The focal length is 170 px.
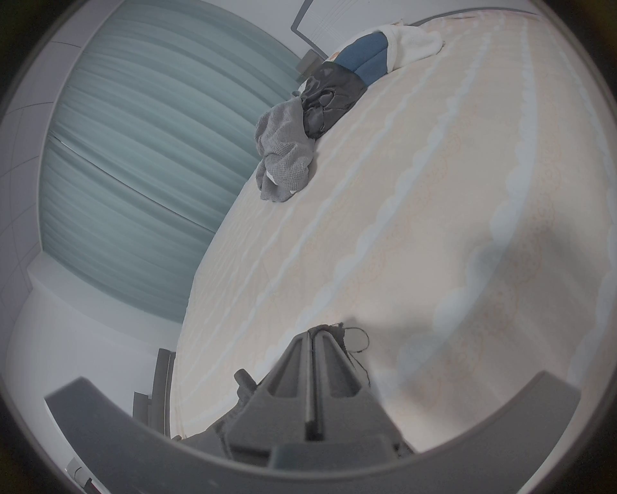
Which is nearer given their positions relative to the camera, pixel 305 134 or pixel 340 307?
pixel 340 307

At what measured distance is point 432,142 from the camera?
10.8 cm

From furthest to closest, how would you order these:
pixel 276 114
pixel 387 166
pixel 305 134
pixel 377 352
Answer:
pixel 305 134 > pixel 276 114 > pixel 387 166 > pixel 377 352

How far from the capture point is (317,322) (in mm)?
128

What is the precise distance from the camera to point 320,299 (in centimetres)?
13.6

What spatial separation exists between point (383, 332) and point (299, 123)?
1.181 ft

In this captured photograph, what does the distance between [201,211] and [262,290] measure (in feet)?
4.698

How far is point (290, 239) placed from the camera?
21.8 cm

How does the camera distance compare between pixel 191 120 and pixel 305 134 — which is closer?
pixel 305 134

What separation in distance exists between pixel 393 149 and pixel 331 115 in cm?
22.9

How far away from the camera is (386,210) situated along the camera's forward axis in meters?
0.123

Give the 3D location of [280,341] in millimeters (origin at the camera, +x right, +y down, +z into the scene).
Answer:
(-27, 92, 148)

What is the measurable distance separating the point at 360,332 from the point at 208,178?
1508 millimetres

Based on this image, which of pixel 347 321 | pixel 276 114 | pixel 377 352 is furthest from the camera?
pixel 276 114

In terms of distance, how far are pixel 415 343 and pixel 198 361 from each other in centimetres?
51.4

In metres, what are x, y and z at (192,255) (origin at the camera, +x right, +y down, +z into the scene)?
(-1.170, 0.083, 1.467)

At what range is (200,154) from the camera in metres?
1.062

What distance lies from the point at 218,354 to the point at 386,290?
0.315 metres

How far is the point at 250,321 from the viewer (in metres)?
0.209

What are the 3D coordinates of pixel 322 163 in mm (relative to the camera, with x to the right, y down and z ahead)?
(23, -133, 249)

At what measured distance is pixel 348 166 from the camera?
19.0 centimetres

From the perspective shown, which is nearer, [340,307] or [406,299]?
[406,299]

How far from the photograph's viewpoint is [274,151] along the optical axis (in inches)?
9.82
